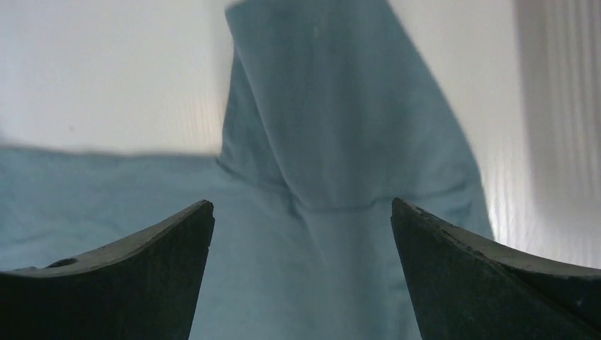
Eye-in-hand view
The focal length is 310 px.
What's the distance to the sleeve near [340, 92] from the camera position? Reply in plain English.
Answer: 0.234 meters, roughly.
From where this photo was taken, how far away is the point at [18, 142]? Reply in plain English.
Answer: That's 0.357 meters.
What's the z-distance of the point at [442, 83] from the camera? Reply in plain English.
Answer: That's 0.212 meters.
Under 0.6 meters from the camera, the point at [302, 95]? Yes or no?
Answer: yes
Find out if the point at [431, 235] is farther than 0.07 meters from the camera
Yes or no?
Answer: yes
